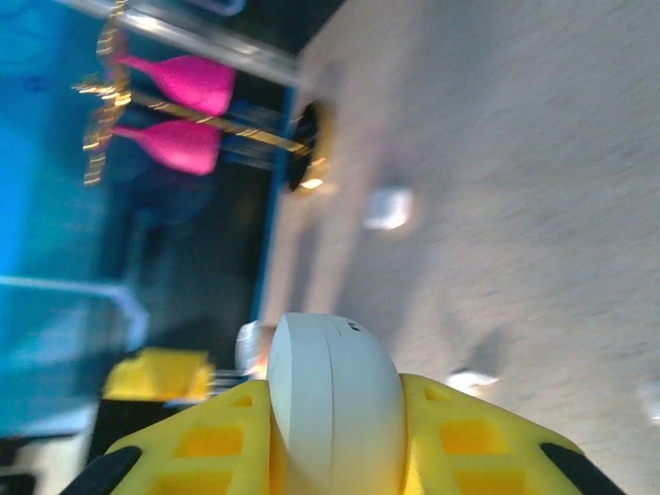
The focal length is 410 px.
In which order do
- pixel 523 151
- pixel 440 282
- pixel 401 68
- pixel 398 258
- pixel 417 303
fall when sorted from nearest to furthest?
pixel 523 151 → pixel 440 282 → pixel 417 303 → pixel 398 258 → pixel 401 68

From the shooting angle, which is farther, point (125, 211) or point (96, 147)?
point (125, 211)

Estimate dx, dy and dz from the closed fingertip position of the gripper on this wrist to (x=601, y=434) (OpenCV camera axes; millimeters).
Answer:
(147, 66, 126)

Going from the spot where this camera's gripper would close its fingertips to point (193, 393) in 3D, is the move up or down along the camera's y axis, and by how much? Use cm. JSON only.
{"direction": "down", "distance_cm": 3.9}

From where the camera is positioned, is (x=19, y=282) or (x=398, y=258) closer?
(x=398, y=258)

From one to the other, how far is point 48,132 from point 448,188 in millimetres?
680

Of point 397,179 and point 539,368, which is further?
point 397,179

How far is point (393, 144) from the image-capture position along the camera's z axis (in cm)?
45.4

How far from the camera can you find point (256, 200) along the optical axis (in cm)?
83.8

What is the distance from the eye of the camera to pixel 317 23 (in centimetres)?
72.2

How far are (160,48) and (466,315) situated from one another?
75.9 cm

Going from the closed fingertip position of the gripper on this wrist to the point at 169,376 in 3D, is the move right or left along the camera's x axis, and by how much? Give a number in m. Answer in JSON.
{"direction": "left", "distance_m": 0.086}

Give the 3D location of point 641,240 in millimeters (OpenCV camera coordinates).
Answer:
(169, -6, 217)

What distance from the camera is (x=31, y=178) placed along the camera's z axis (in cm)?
66.5

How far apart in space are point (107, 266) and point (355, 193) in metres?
0.480

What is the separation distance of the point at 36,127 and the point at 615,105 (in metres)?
0.801

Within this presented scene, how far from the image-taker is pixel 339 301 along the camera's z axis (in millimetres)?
508

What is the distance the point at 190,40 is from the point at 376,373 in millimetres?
862

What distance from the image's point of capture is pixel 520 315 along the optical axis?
27.6cm

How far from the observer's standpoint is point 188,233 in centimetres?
77.4

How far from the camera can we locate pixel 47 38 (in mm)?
682

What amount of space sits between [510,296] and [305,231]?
0.398 m

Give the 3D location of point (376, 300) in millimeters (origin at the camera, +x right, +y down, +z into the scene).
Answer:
(49, 53, 435)

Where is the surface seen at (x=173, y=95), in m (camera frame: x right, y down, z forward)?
(-0.251, -0.249, 0.639)

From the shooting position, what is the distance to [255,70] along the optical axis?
81.8 centimetres

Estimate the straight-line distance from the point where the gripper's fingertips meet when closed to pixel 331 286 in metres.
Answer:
0.439

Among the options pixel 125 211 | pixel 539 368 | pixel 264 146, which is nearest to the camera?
pixel 539 368
